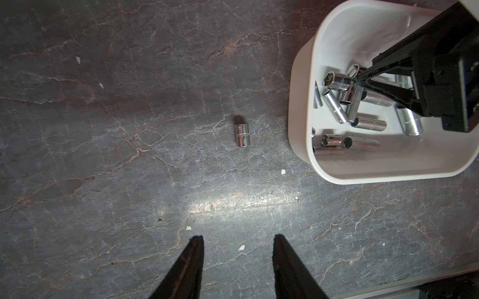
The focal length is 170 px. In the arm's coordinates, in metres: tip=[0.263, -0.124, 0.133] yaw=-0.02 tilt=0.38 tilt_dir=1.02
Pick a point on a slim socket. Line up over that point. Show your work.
Slim socket: pixel (363, 122)
Going straight down, the gripper lands at: (218, 176)
Gap right in the image ≈ 0.200 m
Gap up in the image ≈ 0.063 m
Image right, in the arm's axes = (cos(yaw), sin(yaw)) = (cos(-0.02), sin(-0.02)) = (1.000, -0.020)
Image up, in the arm's axes = (-sin(yaw), cos(yaw)) = (0.020, 1.000)
Move = gap right × image right + gap up × image up = 0.200 × (1.000, -0.020) + 0.063 × (0.020, 1.000) = (0.201, 0.059) m
New position = tip + move = (0.263, -0.124) + (0.201, 0.059) = (0.464, -0.065) m
Length of the move = √(0.201² + 0.059²) = 0.209 m
Lined up before moving (within 0.02 m)? 0.209 ≥ 0.02, so no
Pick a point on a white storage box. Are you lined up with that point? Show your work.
White storage box: pixel (363, 26)
Going straight down, the gripper lands at: (218, 176)
Gap right in the image ≈ 0.156 m
Gap up in the image ≈ 0.161 m
Image right, in the arm's axes = (cos(yaw), sin(yaw)) = (cos(-0.02), sin(-0.02)) = (1.000, -0.020)
Image up, in the arm's axes = (-sin(yaw), cos(yaw)) = (0.020, 1.000)
Move = gap right × image right + gap up × image up = 0.156 × (1.000, -0.020) + 0.161 × (0.020, 1.000) = (0.159, 0.158) m
New position = tip + move = (0.263, -0.124) + (0.159, 0.158) = (0.422, 0.034) m
Length of the move = √(0.159² + 0.158²) = 0.224 m
Lined up (within 0.02 m)? 0.224 ≥ 0.02, so no
